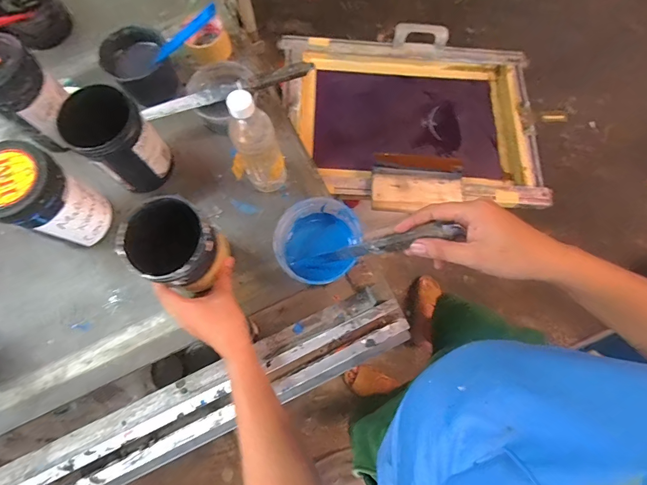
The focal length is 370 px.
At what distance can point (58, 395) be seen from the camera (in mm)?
570

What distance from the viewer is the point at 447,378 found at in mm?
401

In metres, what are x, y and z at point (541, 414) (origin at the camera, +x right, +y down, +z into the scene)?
(0.173, 0.136, 0.297)

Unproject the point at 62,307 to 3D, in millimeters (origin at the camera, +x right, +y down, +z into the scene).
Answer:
(-419, 104, 602)

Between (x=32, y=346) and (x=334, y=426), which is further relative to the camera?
(x=334, y=426)

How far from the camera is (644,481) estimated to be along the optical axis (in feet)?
0.674

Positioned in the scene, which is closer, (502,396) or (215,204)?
(502,396)

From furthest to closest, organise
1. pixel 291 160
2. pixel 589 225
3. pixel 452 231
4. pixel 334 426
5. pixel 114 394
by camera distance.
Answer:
pixel 589 225 > pixel 334 426 > pixel 114 394 > pixel 291 160 > pixel 452 231

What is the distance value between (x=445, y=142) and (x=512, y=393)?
613 millimetres

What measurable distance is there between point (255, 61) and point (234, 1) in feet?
0.390

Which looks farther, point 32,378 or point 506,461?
point 32,378

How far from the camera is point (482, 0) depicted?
1.666 meters

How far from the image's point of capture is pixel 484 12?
5.577 feet

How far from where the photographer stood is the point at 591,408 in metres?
0.272

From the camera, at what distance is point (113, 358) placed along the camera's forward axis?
0.567 meters

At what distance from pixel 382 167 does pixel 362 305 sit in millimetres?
298

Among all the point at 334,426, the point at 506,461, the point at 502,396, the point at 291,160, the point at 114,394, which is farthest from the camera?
the point at 334,426

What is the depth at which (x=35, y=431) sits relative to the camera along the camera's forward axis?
1.137m

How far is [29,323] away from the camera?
0.592m

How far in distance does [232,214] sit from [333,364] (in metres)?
0.296

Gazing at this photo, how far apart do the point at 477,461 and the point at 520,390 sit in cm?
7.1

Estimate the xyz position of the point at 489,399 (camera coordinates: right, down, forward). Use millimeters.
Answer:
(150, 142, 339)

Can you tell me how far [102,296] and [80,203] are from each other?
157 mm
